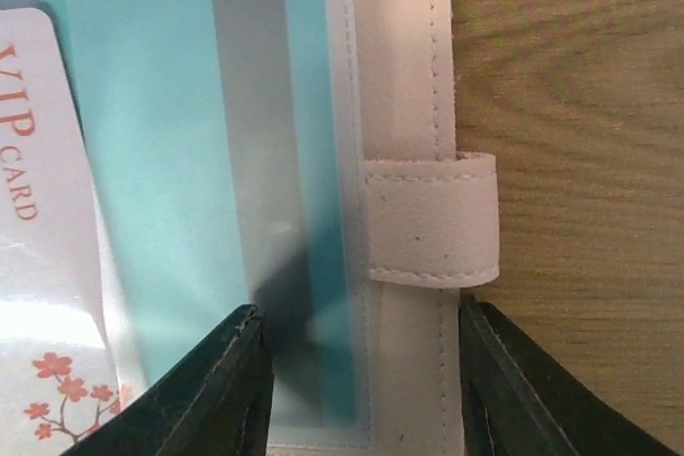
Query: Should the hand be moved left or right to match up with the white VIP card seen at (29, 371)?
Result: Left for the white VIP card seen at (29, 371).
